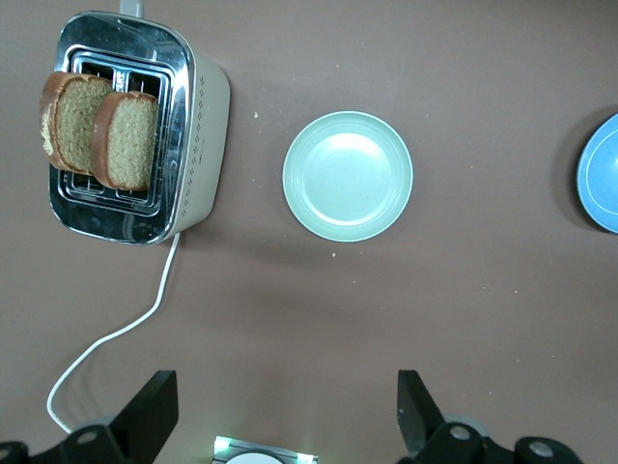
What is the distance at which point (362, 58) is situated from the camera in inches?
22.02

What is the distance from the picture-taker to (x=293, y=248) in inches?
24.48

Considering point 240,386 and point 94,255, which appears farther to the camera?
point 240,386

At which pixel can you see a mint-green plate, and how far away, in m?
[348, 174], 0.588 m

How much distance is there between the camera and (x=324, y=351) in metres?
0.658

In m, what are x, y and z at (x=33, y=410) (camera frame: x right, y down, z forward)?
(-0.525, 0.327, 0.699)

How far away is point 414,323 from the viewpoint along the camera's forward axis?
0.643 meters

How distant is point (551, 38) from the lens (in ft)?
1.795

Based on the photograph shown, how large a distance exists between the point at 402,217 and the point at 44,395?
0.727m

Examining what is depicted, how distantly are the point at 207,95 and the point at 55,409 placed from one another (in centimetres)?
65.7

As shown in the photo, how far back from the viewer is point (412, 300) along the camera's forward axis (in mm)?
634

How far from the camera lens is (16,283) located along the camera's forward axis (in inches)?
25.49

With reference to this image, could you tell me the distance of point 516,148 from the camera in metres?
0.580

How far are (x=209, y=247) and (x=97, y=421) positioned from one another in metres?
0.412

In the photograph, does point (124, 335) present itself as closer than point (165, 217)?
No

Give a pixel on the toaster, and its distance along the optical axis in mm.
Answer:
[198,127], 447 mm

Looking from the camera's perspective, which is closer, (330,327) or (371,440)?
(330,327)

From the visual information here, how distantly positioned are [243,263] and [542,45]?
0.567m

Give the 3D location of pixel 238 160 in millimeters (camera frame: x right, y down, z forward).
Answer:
(-118, -120, 595)
